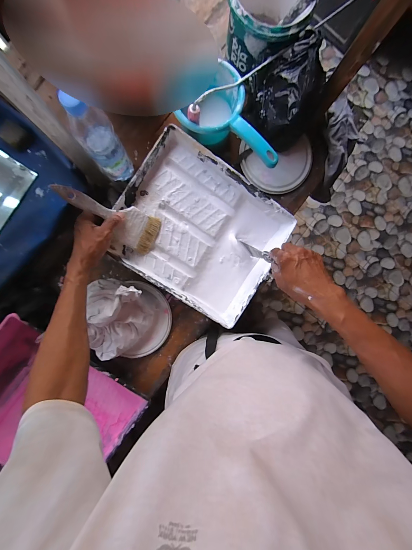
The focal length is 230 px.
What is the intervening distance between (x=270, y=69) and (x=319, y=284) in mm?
447

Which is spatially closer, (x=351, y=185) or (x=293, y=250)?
(x=293, y=250)

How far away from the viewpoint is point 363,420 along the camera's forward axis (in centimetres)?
29.3

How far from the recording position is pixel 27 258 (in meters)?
0.504

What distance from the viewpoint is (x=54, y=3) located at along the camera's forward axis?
1.772ft

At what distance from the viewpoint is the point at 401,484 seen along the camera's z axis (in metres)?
0.204

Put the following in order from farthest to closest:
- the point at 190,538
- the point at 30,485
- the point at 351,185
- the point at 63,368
the point at 351,185, the point at 63,368, the point at 30,485, the point at 190,538

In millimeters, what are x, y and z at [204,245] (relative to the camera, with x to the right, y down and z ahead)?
(-3, -68, 534)

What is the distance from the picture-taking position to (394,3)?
31.5 centimetres

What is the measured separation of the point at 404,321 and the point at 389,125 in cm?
118.3

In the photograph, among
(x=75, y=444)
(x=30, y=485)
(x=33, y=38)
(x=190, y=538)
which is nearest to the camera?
(x=190, y=538)

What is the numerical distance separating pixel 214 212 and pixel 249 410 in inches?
15.75

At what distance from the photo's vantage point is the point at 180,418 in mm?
258

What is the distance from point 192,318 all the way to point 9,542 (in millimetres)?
442

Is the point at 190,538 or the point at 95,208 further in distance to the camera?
the point at 95,208

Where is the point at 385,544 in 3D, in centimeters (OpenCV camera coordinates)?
(13.1, 19.7, 16.9)

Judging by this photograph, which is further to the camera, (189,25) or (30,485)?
(189,25)

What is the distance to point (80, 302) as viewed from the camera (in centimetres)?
37.9

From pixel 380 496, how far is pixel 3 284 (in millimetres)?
691

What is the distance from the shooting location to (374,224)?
1.385 metres

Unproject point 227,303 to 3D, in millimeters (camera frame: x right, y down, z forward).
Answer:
(54, 71, 578)

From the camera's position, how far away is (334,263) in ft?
4.519

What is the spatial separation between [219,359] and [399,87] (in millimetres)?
1997
